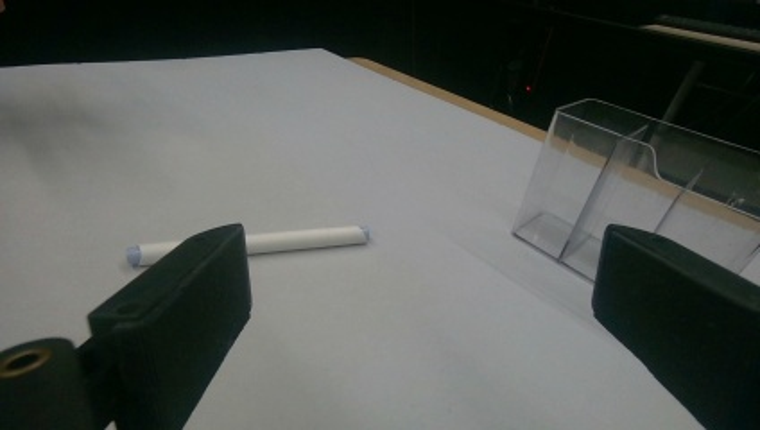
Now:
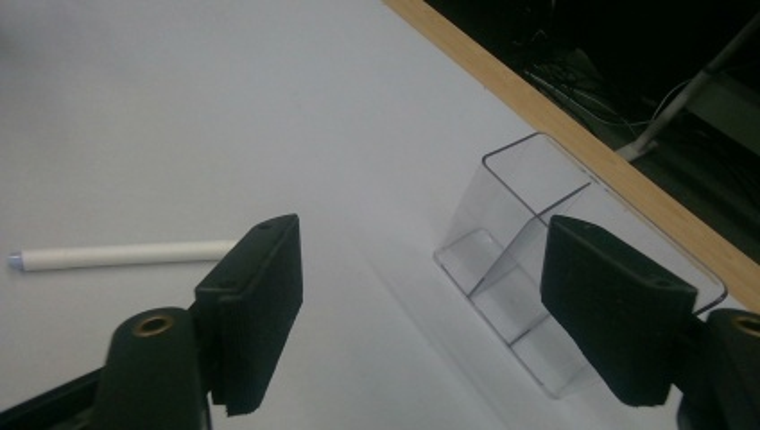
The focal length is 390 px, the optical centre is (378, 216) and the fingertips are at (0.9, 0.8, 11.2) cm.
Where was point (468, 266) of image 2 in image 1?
[547, 239]
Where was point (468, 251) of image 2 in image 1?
[541, 229]
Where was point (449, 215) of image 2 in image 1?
[514, 206]
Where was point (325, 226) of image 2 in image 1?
[404, 219]
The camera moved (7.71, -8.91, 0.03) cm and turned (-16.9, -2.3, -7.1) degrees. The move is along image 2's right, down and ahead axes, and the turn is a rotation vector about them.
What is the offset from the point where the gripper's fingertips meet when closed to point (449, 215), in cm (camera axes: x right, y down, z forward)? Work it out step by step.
Match in image 1: (514, 206)
Lens distortion: small
Corrected for the turn = (514, 206) rotated by (16.9, 2.3, 7.1) degrees = (546, 105)
Disparity in y = 105 − 215 = -110 px
Pixels from centre = 105 − 216 = -111 px
Depth = (focal length × move down − pixels from centre × move ahead) ÷ disparity = (390 × (-8.91) − (-111) × 0.03) ÷ (-110) = (-3474.9 − (-3.33)) ÷ (-110) = -3471.57 ÷ (-110) = 31.6 cm
Right of the camera = (x − centre x) × depth ÷ focal length = (449 − 378) × 31.6 ÷ 390 = 5.8 cm
Down from the camera = (y − centre y) × depth ÷ focal length = (215 − 216) × 31.6 ÷ 390 = -0.1 cm
Offset = (right, down, depth) − fingertips = (5.8, -0.1, 31.6) − (0.9, 0.8, 11.2) = (4.9, -0.9, 20.4) cm
Between the fingers? no
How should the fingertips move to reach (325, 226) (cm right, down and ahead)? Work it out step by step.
Match in image 1: (404, 219)
Lens distortion: small
Corrected for the turn = (404, 219) rotated by (16.9, 2.3, 7.1) degrees = (428, 105)
Disparity in y = 105 − 226 = -121 px
Pixels from centre = 105 − 216 = -111 px
Depth = (focal length × move down − pixels from centre × move ahead) ÷ disparity = (390 × (-8.91) − (-111) × 0.03) ÷ (-121) = (-3474.9 − (-3.33)) ÷ (-121) = -3471.57 ÷ (-121) = 28.7 cm
Right of the camera = (x − centre x) × depth ÷ focal length = (325 − 378) × 28.7 ÷ 390 = -3.9 cm
Down from the camera = (y − centre y) × depth ÷ focal length = (226 − 216) × 28.7 ÷ 390 = 0.7 cm
Offset = (right, down, depth) − fingertips = (-3.9, 0.7, 28.7) − (0.9, 0.8, 11.2) = (-4.8, -0.1, 17.5) cm
Between the fingers? no
